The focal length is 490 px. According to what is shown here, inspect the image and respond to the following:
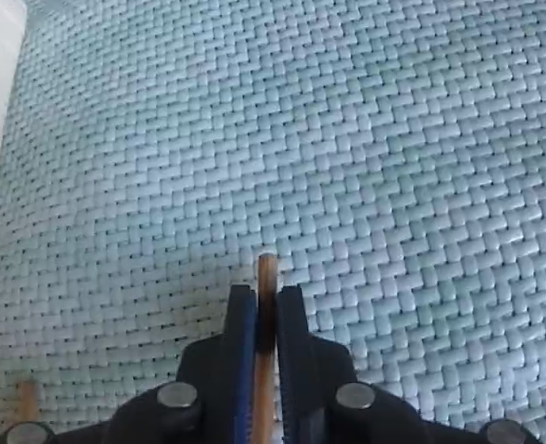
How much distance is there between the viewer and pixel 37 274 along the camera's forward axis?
160 millimetres

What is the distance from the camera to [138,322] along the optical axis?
14.8 cm

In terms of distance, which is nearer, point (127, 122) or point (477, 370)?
point (477, 370)

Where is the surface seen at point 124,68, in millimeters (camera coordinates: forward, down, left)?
(178, -59, 59)

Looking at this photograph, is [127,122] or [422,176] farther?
[127,122]

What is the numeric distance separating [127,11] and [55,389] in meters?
0.15

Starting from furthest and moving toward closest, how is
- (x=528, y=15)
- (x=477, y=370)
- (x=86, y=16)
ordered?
(x=86, y=16) > (x=528, y=15) > (x=477, y=370)

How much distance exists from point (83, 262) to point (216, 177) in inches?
2.16

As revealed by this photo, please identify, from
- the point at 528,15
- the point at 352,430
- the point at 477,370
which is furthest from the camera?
the point at 528,15

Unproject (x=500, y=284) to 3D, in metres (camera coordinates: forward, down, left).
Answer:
(0.128, 0.019, -0.064)

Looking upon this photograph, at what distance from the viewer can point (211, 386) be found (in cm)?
8.3

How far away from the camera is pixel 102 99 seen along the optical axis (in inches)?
6.91

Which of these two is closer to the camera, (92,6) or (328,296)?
(328,296)

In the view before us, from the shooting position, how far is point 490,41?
0.485 feet

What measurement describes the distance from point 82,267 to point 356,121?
0.338 ft

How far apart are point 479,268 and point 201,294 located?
8.2 centimetres

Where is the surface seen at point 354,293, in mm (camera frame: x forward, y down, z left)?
(136, 21, -23)

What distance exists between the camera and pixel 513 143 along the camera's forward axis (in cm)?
13.8

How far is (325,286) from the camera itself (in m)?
0.14

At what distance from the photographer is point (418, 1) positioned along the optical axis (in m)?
0.16

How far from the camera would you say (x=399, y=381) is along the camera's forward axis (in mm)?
127

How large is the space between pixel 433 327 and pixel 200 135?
0.317ft

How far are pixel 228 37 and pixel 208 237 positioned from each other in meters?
0.08
